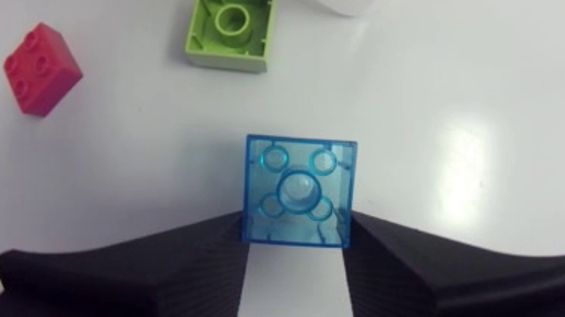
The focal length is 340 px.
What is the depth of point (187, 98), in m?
0.142
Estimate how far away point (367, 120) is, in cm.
14.5
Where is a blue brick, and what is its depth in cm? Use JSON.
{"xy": [301, 190], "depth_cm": 9.5}
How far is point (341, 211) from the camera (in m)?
0.095
